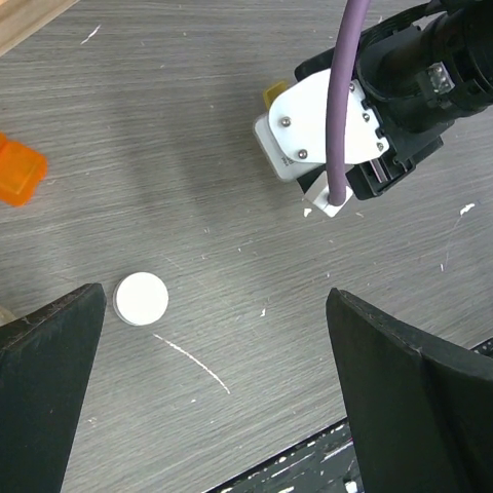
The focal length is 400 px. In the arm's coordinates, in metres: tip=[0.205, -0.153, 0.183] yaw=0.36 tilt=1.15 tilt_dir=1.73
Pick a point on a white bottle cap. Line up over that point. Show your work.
White bottle cap: pixel (141, 298)
Spot straight below the gripper: (127, 315)
Gap right in the image ≈ 0.009 m
Gap up in the image ≈ 0.013 m
Image right, in the arm's axes = (cos(yaw), sin(yaw)) = (cos(0.36), sin(0.36)) = (0.936, 0.352)
Image up, in the arm's axes = (-sin(yaw), cos(yaw)) = (-0.352, 0.936)
Move = gap right * image right + gap up * image up = 0.009 * (0.936, 0.352) + 0.013 * (-0.352, 0.936) = (0.004, 0.015) m
Goal = tip + move = (0.205, -0.153) + (0.004, 0.015) = (0.209, -0.138) m
Length of the move = sqrt(0.004^2 + 0.015^2) = 0.016 m
Lined up before moving (within 0.02 m)? 0.016 < 0.02, so yes
